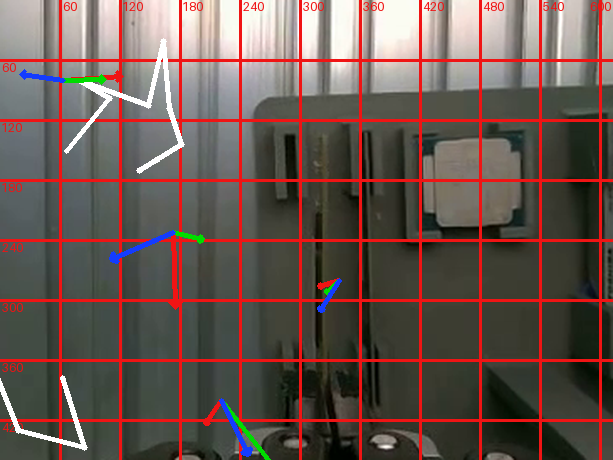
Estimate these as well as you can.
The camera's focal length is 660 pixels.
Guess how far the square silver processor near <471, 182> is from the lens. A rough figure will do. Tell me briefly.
13 in, roughly.

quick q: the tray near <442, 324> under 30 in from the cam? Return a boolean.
True

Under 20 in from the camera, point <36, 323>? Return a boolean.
True

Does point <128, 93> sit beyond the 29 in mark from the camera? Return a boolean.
False

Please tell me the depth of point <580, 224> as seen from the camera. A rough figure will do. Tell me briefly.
About 14 in.

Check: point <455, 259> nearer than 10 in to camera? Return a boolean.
False

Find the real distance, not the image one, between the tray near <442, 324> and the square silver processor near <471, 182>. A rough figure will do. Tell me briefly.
About 3 in, straight-line.

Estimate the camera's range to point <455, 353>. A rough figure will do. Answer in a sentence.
That's 14 in.

